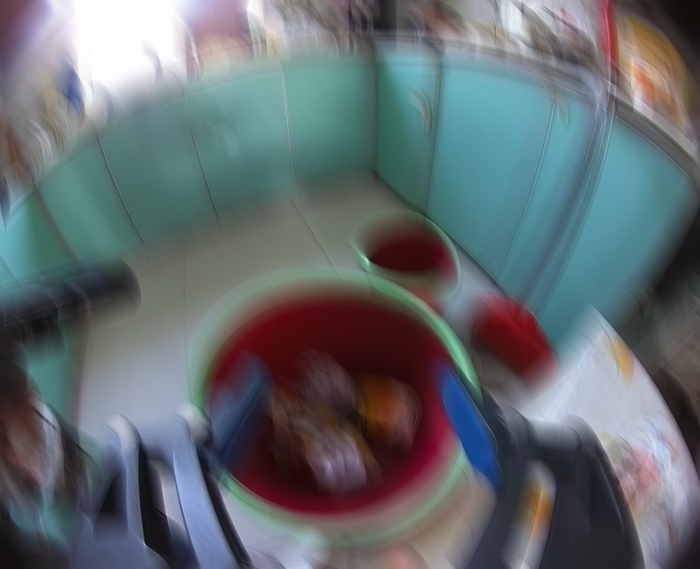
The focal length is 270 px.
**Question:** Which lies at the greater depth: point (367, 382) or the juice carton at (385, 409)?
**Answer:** Point (367, 382).

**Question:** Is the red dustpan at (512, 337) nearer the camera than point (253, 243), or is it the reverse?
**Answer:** The red dustpan at (512, 337).

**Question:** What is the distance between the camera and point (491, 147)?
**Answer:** About 62.6 cm.

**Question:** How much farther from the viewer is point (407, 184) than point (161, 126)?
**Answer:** About 39.2 cm.

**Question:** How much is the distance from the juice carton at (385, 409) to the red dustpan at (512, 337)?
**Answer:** About 48.0 cm.

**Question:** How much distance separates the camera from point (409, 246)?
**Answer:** About 74.3 cm.

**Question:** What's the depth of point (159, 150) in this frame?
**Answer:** About 77.2 cm.

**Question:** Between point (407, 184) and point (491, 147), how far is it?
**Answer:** About 50.1 cm.

